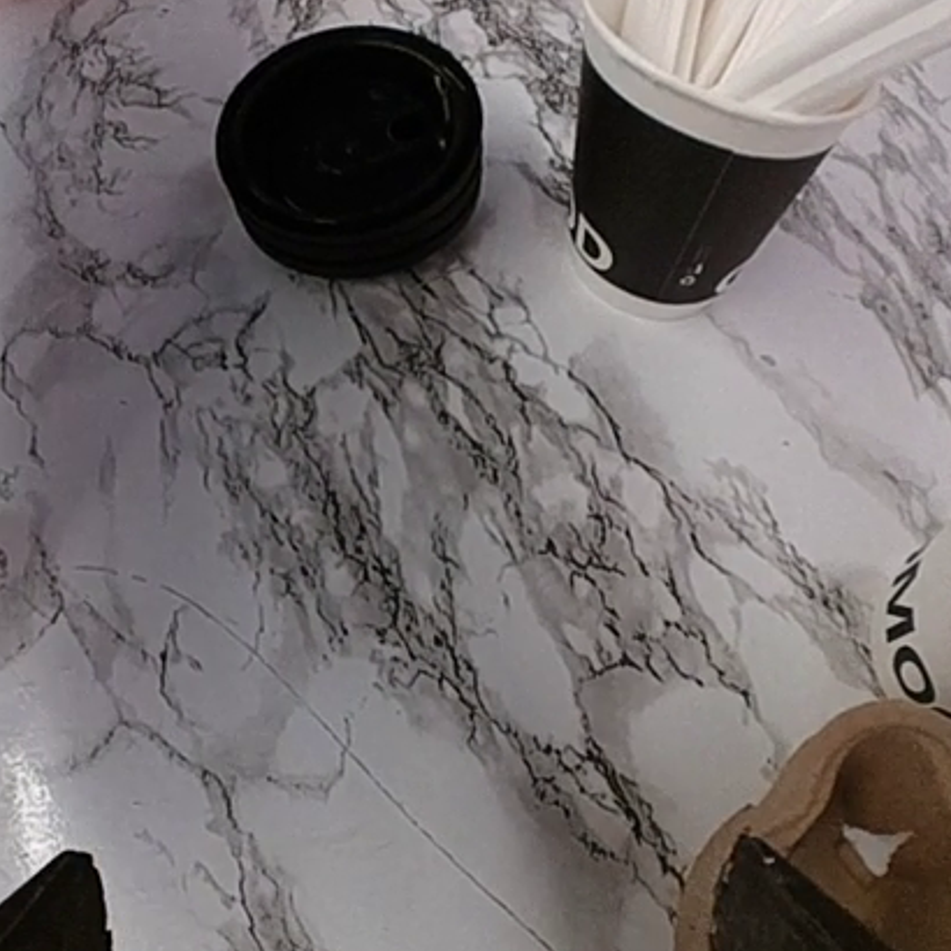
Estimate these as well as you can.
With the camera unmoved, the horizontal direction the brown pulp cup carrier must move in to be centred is left.
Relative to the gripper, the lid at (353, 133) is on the left.
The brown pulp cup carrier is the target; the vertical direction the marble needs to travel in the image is down.
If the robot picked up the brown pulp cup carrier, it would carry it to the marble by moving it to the left in the frame.
